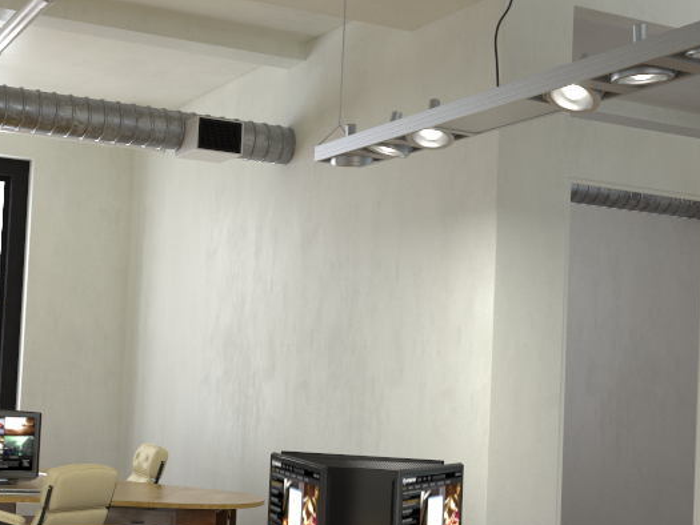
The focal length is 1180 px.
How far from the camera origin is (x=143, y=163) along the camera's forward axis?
13.2 m

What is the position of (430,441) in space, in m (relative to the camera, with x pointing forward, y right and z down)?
(7.84, 0.52, 1.19)

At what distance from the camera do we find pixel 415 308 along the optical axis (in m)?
8.14

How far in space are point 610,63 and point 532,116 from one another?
0.83m

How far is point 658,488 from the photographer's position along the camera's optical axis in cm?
1249

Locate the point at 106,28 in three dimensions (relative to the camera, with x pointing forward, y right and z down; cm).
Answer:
(911, -189, -181)

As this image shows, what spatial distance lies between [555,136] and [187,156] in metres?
3.19

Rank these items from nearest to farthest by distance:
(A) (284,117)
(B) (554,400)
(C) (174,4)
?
(B) (554,400) → (C) (174,4) → (A) (284,117)

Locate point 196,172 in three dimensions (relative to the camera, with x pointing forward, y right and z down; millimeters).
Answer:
(11818, -1545, -901)

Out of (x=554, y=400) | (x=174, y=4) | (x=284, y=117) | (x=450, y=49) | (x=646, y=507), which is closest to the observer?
(x=554, y=400)

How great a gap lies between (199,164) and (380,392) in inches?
166

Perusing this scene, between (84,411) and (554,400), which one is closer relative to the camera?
(554,400)

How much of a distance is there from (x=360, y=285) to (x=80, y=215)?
17.8 feet

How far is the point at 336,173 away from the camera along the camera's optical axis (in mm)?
9279

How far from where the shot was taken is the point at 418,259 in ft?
26.8

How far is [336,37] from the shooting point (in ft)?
31.1

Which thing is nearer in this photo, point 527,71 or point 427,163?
point 527,71

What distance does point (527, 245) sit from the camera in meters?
7.55

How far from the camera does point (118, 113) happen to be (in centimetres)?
918

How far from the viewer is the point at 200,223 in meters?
11.6

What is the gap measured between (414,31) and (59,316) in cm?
623

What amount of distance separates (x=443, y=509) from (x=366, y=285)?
11.3 feet
